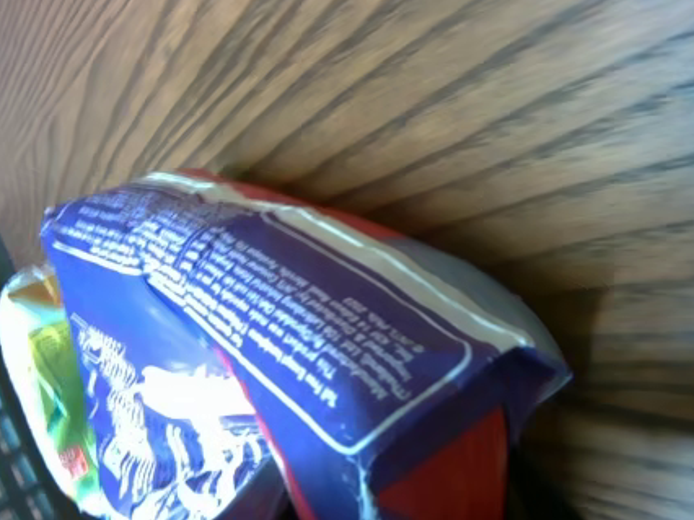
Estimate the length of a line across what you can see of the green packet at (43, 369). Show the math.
Real size ≈ 12.2 cm
Edge pixels: (17, 275), (83, 510)
Apparent size = √((83 - 17)² + (510 - 275)²) = 244 px
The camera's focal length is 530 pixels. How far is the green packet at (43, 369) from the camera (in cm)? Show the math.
Distance from the camera = focal length × real size / apparent size = 530 × 12.2 / 244 = 26.5 cm
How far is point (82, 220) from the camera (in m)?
0.11
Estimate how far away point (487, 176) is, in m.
0.10
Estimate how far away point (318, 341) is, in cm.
7.1
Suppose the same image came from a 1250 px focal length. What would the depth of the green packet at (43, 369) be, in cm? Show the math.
Distance from the camera = focal length × real size / apparent size = 1250 × 12.2 / 244 = 62.5 cm
